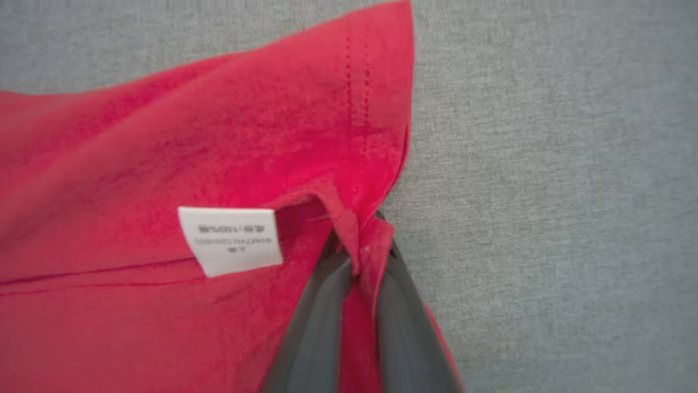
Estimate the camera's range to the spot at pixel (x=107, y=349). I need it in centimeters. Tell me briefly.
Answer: The spot at pixel (x=107, y=349) is at a depth of 9.8 centimeters.
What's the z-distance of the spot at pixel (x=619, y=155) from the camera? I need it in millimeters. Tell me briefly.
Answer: The distance between the lens and the spot at pixel (x=619, y=155) is 110 millimeters.
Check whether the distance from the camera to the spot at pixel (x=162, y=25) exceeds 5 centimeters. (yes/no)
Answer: yes
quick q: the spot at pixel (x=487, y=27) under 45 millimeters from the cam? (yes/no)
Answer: no
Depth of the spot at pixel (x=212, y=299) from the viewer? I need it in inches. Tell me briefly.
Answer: The camera is separated from the spot at pixel (x=212, y=299) by 3.9 inches.
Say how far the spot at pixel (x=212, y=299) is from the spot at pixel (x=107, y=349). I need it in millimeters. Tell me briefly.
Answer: The spot at pixel (x=212, y=299) and the spot at pixel (x=107, y=349) are 46 millimeters apart.
